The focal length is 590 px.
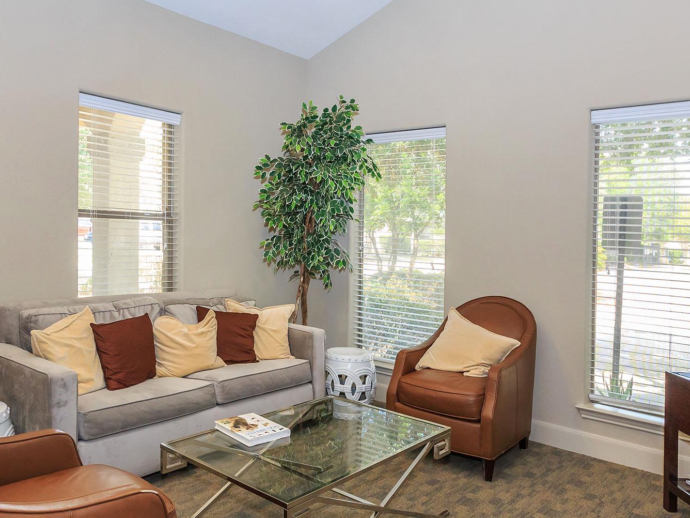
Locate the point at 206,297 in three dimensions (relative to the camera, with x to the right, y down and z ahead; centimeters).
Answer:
(-100, 28, 409)

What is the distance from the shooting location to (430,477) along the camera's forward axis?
3377 mm

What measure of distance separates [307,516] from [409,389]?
1.76 m

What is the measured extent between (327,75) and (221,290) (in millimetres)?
2107

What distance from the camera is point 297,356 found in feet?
13.2

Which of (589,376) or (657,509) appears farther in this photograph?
(589,376)

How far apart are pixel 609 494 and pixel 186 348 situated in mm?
2432

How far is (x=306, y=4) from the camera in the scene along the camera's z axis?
4467 mm

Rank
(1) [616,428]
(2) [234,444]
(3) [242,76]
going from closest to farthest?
(2) [234,444] < (1) [616,428] < (3) [242,76]

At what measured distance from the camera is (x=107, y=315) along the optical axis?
3.36 meters

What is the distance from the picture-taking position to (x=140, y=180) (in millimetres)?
3961

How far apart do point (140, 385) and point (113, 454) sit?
17.8 inches

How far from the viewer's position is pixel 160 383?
3195mm

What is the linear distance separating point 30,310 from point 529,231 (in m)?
3.18

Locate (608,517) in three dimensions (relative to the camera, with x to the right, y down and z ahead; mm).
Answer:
(1234, 1247, 3044)

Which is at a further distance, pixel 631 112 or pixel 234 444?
pixel 631 112

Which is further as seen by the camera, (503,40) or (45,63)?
(503,40)

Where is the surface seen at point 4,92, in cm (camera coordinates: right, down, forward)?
(-195, -95, 313)

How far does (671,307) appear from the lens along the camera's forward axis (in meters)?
3.80

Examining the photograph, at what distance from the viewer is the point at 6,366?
2.74m

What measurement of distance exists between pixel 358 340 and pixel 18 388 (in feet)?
9.77

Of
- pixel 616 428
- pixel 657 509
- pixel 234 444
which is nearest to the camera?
pixel 234 444

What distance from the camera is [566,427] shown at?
4.04 m
